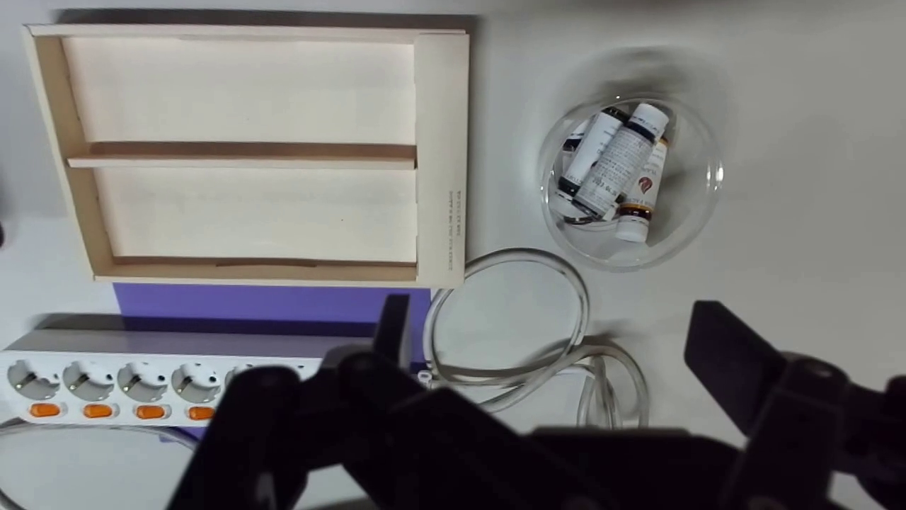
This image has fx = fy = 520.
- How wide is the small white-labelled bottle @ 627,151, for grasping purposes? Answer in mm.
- 26 millimetres
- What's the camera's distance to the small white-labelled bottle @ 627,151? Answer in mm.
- 334 millimetres
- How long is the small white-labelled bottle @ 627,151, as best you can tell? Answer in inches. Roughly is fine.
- 3 inches
